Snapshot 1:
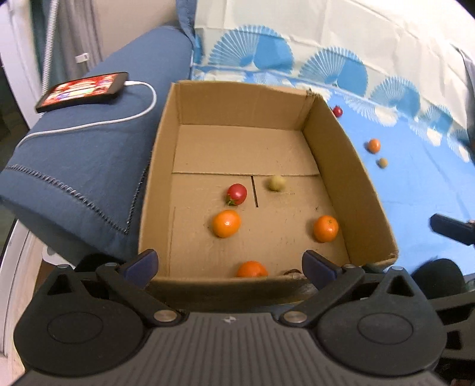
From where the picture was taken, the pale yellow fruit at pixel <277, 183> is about 0.357 meters away.
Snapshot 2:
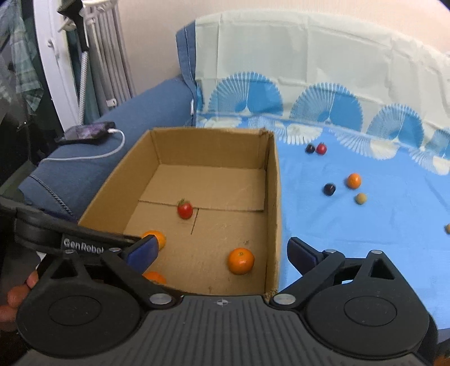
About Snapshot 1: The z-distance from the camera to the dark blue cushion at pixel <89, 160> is 0.220 meters.
